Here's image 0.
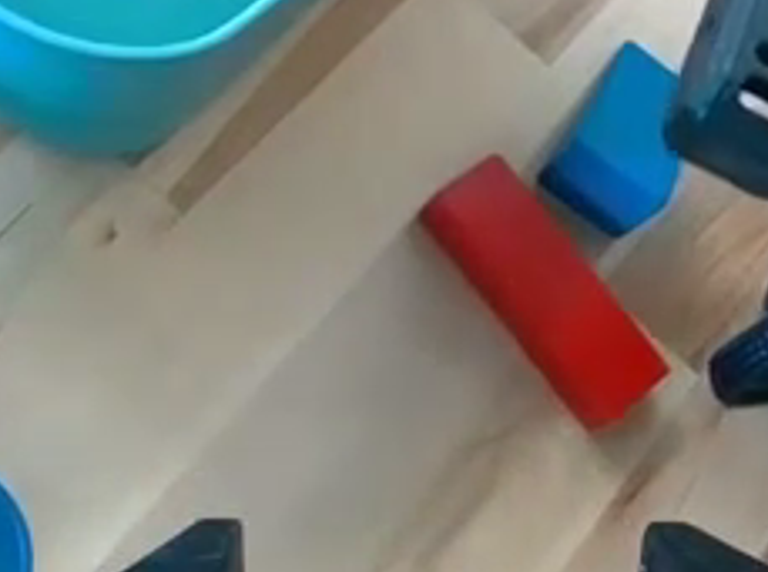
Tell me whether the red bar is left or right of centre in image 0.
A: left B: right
B
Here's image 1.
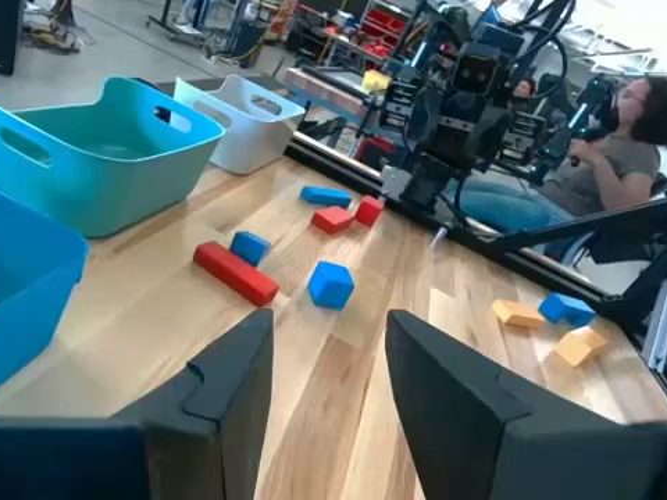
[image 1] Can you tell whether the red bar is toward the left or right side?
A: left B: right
A
